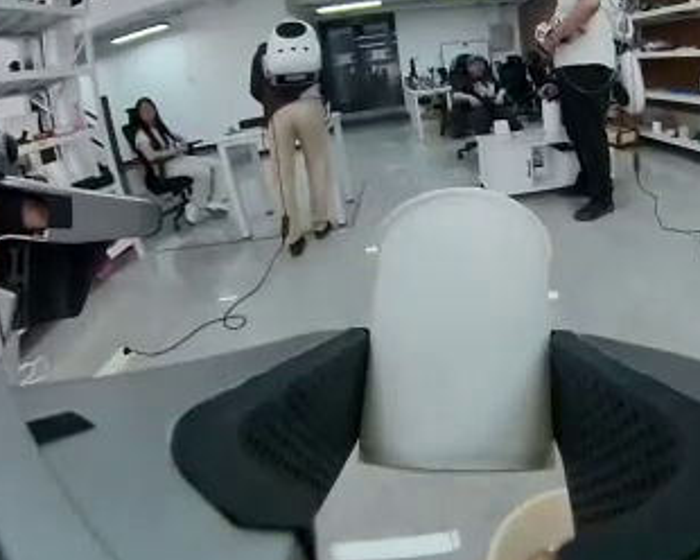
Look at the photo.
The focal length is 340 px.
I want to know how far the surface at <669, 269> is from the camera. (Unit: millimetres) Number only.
1124
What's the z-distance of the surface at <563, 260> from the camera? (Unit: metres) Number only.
1.466
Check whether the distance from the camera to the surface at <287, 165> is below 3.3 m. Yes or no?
Yes.
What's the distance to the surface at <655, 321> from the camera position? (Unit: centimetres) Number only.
97.2
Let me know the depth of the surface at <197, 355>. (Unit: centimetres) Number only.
157.8
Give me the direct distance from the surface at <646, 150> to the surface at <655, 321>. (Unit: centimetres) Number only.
272.6
